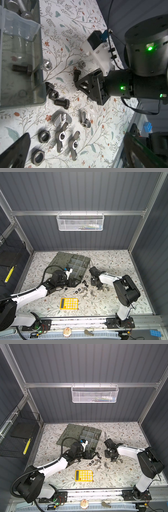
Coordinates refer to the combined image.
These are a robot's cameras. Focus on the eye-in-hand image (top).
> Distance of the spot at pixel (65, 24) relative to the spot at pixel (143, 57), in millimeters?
My estimate is 288 mm.
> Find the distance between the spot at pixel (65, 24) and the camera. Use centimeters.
Depth: 33 cm.
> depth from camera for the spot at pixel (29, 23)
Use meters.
I'd estimate 0.18 m.
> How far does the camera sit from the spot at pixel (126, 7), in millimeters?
Close to 557 mm.
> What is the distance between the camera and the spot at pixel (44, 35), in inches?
About 10 in from the camera.
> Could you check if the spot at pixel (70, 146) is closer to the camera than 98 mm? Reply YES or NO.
NO.
